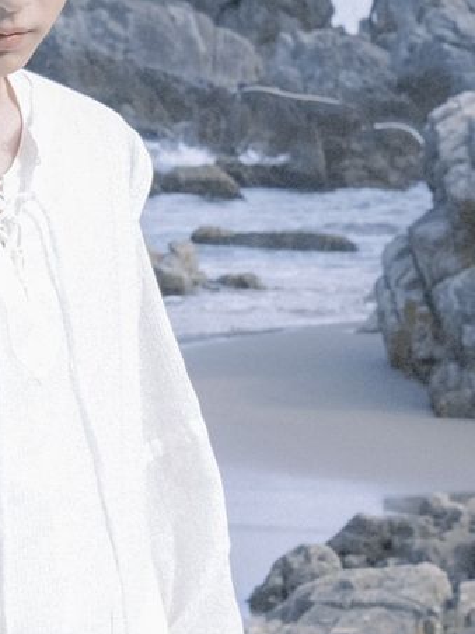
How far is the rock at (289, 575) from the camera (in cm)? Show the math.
Edges: (247, 605), (336, 552)
Real size ≈ 36.3 cm
Apparent size = √((336 − 247)² + (605 − 552)²) = 104 px
Focal length ≈ 1980 px
Distance = focal length × real size / apparent size = 1980 × 36.3 / 104 = 691.1 cm
